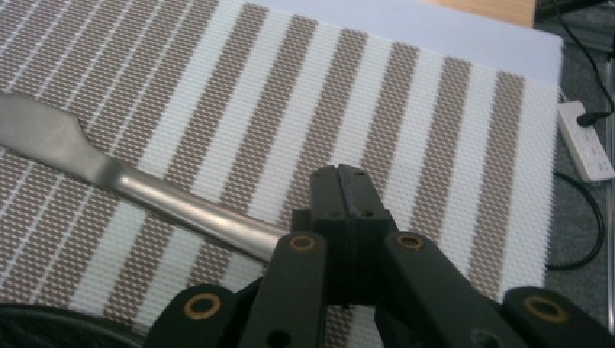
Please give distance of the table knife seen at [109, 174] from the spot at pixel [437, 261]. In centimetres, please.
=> 11.0 cm
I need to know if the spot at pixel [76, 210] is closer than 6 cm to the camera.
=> No
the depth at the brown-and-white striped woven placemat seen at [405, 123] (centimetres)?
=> 12.3 cm
